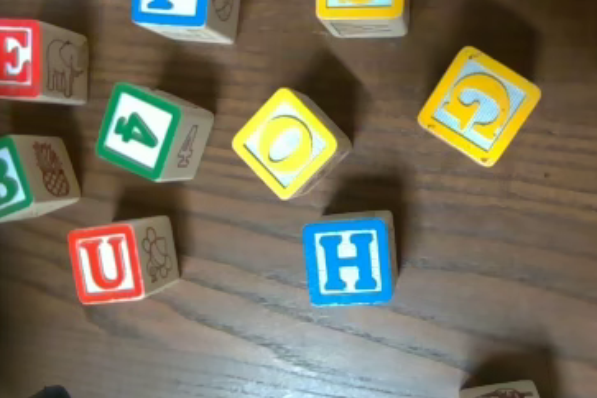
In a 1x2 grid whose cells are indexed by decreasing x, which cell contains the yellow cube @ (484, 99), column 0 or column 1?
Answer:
column 0
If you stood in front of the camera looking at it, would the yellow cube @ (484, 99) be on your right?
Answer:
no
